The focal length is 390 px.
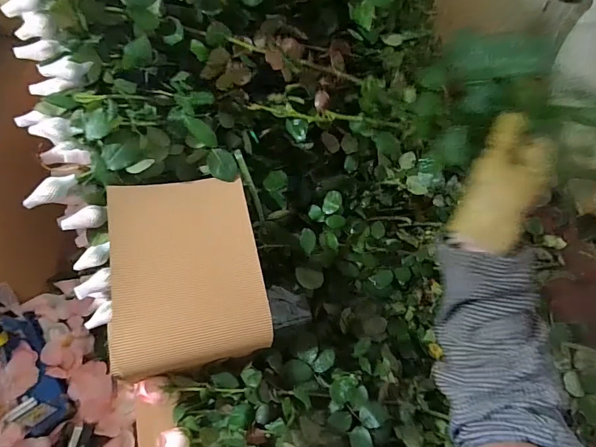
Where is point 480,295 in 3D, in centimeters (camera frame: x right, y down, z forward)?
(18.6, 7.4, 41.4)

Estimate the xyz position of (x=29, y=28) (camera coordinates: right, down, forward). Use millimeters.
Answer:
(-434, -314, 600)

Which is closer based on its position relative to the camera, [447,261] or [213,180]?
[447,261]

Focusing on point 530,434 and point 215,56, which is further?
point 215,56

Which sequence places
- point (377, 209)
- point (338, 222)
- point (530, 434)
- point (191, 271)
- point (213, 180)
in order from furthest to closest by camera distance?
point (377, 209) > point (338, 222) > point (213, 180) > point (191, 271) > point (530, 434)

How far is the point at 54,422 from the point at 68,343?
0.13m

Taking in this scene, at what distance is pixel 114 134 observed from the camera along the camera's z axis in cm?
60.2

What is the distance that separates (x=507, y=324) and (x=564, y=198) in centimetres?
80.4

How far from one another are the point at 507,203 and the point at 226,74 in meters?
0.48

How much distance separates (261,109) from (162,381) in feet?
1.50

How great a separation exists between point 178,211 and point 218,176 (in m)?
0.09

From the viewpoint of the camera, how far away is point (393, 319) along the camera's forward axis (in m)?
0.77

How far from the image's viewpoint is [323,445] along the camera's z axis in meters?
0.59

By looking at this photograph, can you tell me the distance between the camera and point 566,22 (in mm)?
931

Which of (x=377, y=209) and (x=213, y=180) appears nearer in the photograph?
(x=213, y=180)

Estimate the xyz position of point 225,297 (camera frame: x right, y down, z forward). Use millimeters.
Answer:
(-110, 111, 580)

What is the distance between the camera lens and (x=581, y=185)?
1005 mm

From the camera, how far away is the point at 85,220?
61.2 centimetres

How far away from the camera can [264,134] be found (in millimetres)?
690

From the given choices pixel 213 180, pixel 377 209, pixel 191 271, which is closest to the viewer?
pixel 191 271

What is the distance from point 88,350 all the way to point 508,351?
2.157ft

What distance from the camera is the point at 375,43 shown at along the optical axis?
73.1 cm

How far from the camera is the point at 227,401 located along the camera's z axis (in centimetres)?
60.0
